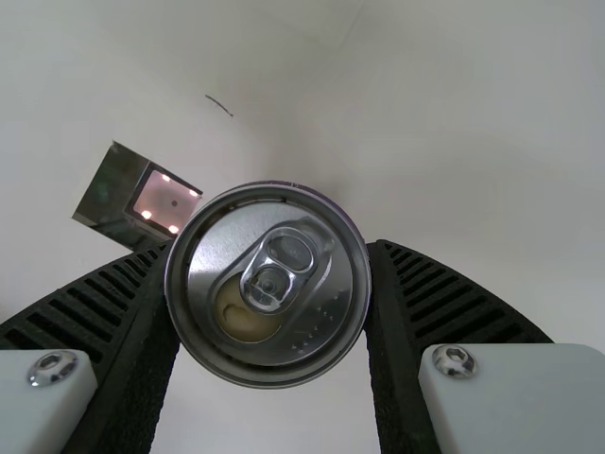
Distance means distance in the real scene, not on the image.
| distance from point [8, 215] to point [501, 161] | 346 mm |
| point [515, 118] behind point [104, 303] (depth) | 167 mm |
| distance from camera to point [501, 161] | 253 mm |
